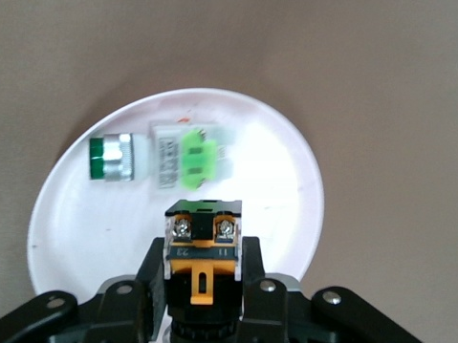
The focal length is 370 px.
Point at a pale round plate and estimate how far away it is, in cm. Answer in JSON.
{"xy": [94, 229], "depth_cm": 22.6}
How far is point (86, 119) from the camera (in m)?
0.214
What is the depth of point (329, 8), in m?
0.250
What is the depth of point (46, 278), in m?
0.213
